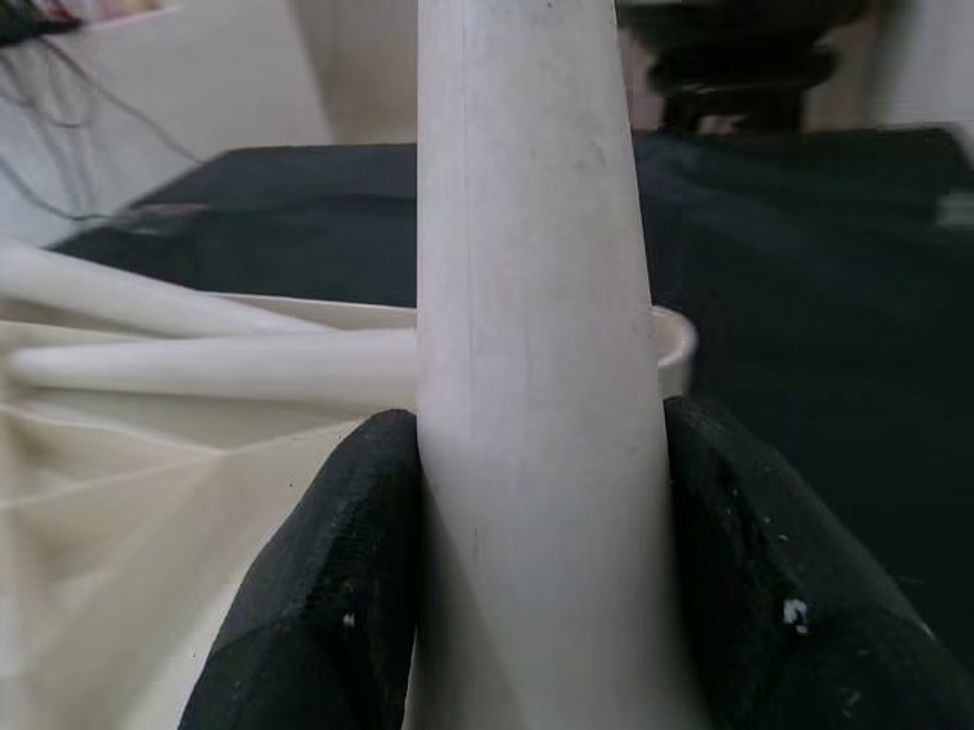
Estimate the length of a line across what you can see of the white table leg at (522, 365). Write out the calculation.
Real size ~ 3.2 cm
Edges: (420, 365), (655, 365)
Size in the image = 655 - 420 = 235 px
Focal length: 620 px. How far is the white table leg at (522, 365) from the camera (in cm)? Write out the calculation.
Depth = focal length * real size / size in the image = 620 * 3.2 / 235 = 8.4 cm
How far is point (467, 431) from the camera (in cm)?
7.9
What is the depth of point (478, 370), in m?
0.079
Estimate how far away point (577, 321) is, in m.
0.078
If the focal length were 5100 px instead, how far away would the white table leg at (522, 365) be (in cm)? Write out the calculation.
Depth = focal length * real size / size in the image = 5100 * 3.2 / 235 = 69.4 cm
